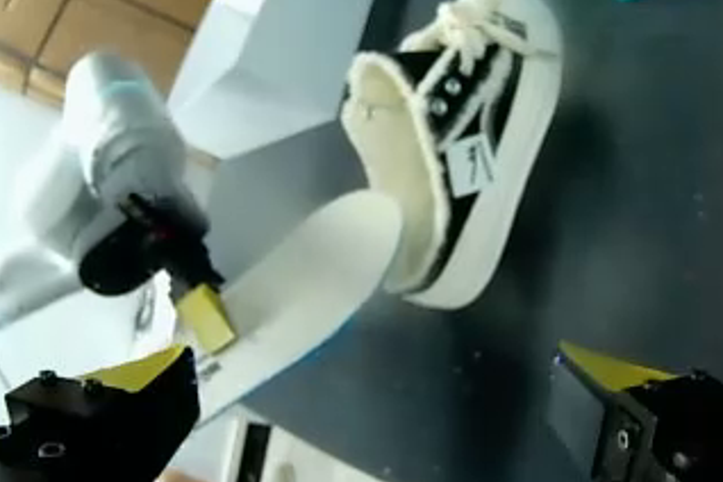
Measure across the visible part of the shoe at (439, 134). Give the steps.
True size ~ 13.5 cm
Edges: (346, 101), (530, 167)
Size in pixels = sqrt((530 - 346)**2 + (167 - 101)**2) = 195 px
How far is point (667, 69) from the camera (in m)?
0.261
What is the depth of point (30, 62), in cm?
121.9
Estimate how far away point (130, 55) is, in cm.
142.3
